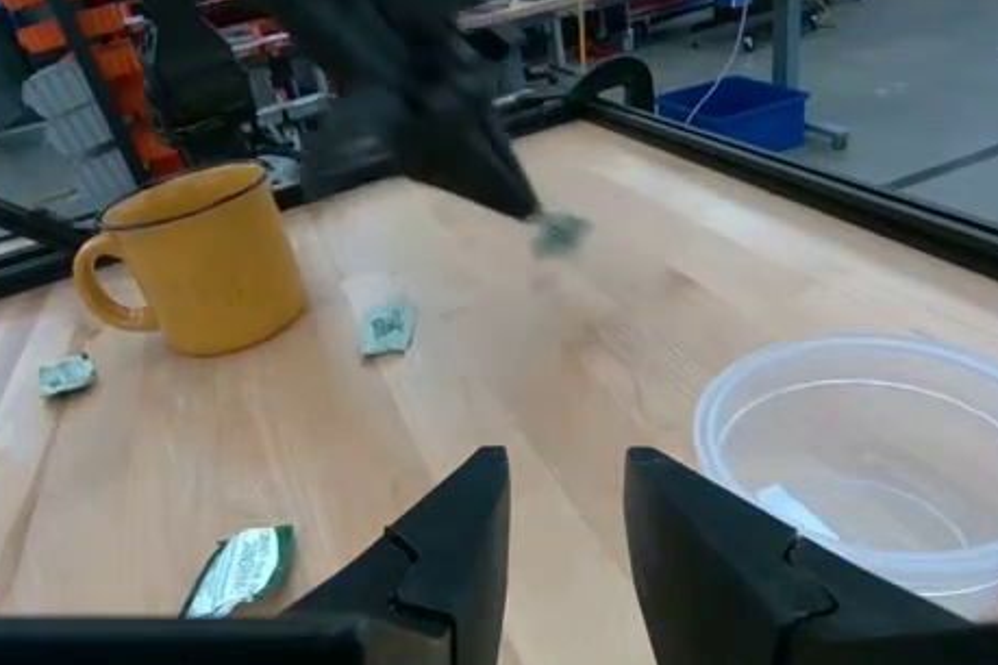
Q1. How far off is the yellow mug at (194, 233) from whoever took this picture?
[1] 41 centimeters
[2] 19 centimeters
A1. [1]

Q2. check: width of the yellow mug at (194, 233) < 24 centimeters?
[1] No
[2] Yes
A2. [2]

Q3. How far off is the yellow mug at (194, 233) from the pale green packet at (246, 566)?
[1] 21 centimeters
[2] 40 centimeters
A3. [1]

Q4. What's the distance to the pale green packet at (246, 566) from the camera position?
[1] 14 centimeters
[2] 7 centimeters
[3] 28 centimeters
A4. [3]

